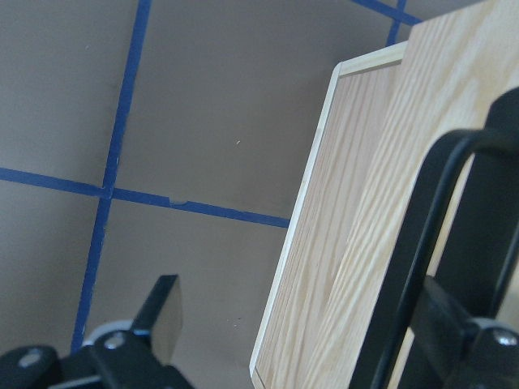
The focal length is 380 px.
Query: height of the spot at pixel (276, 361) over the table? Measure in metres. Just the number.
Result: 0.056
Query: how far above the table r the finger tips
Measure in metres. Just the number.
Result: 0.219
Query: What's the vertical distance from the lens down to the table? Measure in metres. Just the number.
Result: 0.358
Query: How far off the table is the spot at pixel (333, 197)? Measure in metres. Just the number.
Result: 0.071
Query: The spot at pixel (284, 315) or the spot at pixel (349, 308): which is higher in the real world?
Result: spot at pixel (349, 308)
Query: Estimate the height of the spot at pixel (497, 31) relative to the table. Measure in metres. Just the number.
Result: 0.197
